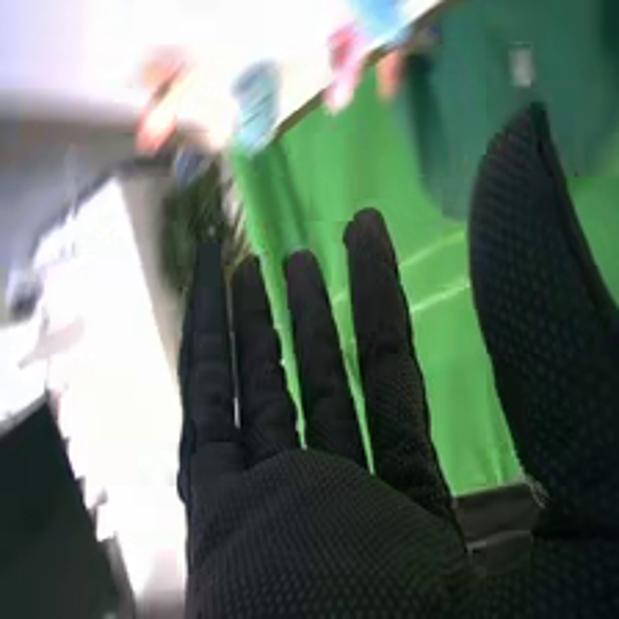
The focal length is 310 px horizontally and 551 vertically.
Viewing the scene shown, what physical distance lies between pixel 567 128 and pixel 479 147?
0.174m

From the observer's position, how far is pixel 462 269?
129.1 centimetres

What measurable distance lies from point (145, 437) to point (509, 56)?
3152 millimetres

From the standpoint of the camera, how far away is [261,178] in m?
1.471

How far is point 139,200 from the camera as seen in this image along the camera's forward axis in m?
2.737

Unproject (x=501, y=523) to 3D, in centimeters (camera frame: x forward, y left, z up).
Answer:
(262.3, -160.1, -103.1)

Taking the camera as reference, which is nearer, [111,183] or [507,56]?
[507,56]

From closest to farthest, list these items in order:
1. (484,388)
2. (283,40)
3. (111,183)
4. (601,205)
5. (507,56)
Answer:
(283,40) < (507,56) < (601,205) < (484,388) < (111,183)

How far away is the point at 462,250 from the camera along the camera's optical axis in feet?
4.195

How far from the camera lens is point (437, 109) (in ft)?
2.596

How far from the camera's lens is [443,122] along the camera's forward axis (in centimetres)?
78.7

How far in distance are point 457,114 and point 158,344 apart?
8.753 feet

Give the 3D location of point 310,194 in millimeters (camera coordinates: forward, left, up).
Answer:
(1403, 8, 284)

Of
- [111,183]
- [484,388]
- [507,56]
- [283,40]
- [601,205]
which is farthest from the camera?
[111,183]

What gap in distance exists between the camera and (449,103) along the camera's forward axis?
2.517 ft

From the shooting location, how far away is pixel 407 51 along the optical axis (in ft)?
2.617

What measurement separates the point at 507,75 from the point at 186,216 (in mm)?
2909

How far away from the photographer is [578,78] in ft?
2.151

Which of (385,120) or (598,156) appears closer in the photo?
(598,156)

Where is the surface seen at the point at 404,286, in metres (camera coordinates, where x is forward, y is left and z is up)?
(1.350, -0.399, 0.052)

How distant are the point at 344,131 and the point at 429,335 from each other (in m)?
0.620

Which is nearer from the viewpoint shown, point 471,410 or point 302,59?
point 302,59

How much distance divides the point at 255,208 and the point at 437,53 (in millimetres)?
926
